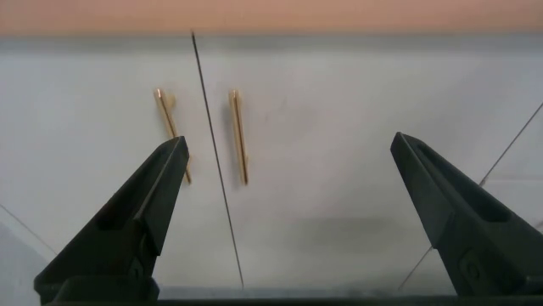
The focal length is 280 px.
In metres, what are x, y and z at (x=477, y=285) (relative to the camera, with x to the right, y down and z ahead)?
(0.058, 0.037, 0.077)

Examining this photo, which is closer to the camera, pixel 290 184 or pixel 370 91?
pixel 370 91

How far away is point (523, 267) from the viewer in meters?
0.064

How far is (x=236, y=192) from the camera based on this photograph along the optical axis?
17.21 inches

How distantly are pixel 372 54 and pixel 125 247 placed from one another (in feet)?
0.905

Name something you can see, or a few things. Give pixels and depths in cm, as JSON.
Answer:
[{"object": "door handles", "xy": [239, 136], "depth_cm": 32.4}]

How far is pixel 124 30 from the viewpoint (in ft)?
0.818

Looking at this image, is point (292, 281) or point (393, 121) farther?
point (292, 281)

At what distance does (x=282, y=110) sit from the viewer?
1.063ft

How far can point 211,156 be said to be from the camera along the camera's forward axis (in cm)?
37.8

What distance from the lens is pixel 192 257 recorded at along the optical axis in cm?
60.6

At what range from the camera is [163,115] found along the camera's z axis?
1.021 feet

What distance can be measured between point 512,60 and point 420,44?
0.106m

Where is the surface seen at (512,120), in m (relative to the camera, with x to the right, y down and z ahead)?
(0.303, -0.044, 0.340)

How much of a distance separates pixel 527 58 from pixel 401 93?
0.126m

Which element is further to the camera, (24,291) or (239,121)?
(24,291)

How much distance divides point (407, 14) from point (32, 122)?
1.439 ft

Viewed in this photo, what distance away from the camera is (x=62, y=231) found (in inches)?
20.30
